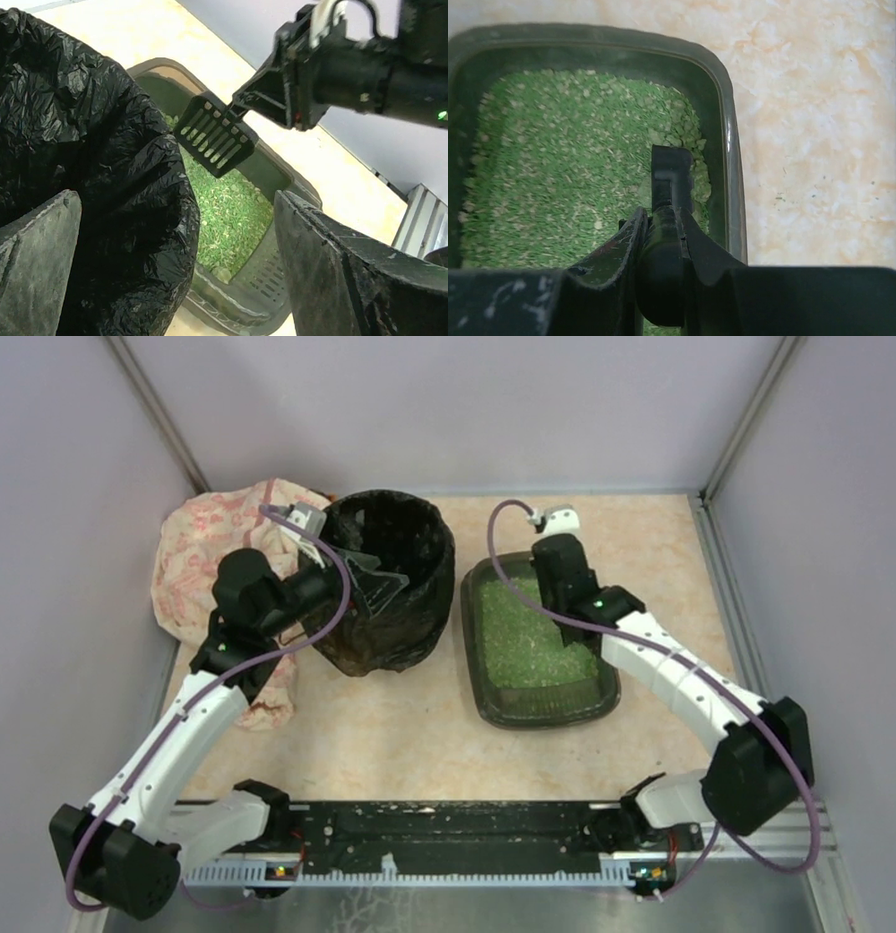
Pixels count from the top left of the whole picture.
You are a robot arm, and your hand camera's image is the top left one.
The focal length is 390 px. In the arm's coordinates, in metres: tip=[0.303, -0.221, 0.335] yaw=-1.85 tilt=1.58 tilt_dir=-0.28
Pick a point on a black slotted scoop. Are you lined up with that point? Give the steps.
Black slotted scoop: pixel (215, 133)
Spot straight below the gripper: (139, 261)
Error right in the picture ~ 0.113 m
Error up in the picture ~ 0.238 m
Picture right, in the arm's axes = (cos(yaw), sin(yaw)) = (cos(-1.85), sin(-1.85)) = (-0.276, -0.961)
Picture up, in the arm's axes = (-sin(yaw), cos(yaw)) = (0.961, -0.276)
Move = error right * picture right + error up * picture up = 0.113 * (-0.276, -0.961) + 0.238 * (0.961, -0.276) = (0.198, -0.174) m
Target = tip + move = (0.303, -0.221) + (0.198, -0.174) = (0.501, -0.395) m
Distance to move = sqrt(0.198**2 + (-0.174)**2) = 0.264 m
Lined up (within 0.02 m)? 0.264 >= 0.02, so no
